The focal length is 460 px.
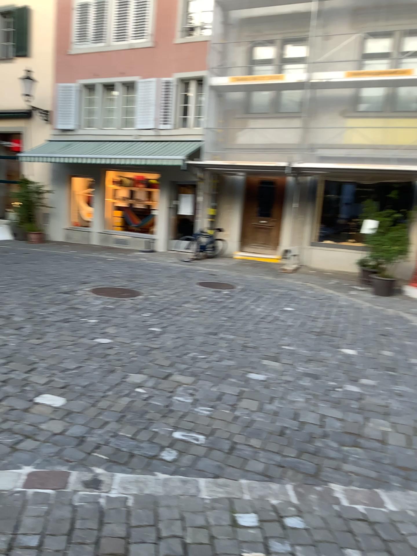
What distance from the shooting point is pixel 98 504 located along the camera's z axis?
2051 millimetres

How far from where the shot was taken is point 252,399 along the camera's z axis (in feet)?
11.1

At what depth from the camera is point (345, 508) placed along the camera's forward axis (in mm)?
2219

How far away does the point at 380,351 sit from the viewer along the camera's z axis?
4949 mm

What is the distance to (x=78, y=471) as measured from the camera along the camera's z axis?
2.30 meters

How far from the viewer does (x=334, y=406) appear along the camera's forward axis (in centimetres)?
340

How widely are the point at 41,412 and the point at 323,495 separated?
5.68 feet

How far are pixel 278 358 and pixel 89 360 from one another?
1760mm

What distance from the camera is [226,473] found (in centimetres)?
241

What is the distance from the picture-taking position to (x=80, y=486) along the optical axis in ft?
7.12

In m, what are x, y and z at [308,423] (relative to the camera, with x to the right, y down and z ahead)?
(0.67, 1.01, 3.07)

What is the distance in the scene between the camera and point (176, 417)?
299 centimetres

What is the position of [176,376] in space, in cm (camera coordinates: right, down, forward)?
(-26, 84, 372)

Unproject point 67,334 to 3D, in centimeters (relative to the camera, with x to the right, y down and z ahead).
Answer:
(-137, 61, 449)

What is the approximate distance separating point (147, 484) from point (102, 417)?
0.75 m

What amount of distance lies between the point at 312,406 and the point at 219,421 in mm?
784
